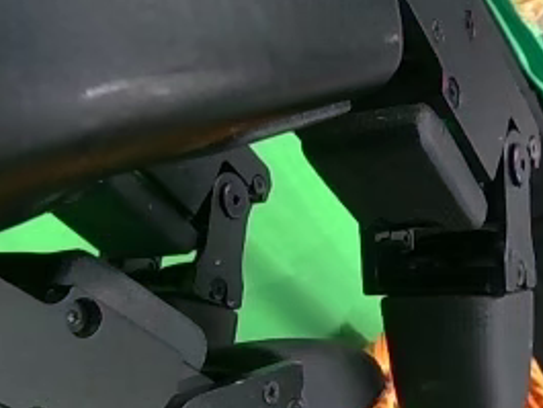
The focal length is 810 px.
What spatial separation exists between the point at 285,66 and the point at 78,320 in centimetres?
3.7

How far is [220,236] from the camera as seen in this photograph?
0.451ft

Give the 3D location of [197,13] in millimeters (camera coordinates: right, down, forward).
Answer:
(-6, -15, 70)

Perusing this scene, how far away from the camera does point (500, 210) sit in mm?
126

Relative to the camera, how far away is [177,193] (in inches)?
5.20

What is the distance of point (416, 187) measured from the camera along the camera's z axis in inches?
4.62

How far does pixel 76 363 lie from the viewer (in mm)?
90

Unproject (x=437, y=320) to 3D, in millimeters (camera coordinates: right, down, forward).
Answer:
(27, 19, 129)

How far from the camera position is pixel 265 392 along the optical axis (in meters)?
0.112

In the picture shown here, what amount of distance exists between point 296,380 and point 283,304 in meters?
0.296

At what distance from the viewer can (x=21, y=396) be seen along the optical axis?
8.4 cm

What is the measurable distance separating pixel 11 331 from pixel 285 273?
0.348m

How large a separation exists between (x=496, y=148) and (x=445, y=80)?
0.018 m

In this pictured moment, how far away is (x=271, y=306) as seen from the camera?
15.96 inches

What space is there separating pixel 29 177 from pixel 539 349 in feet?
2.871

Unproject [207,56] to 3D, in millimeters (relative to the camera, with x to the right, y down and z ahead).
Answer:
(-5, -12, 70)

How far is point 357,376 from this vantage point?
0.136 m
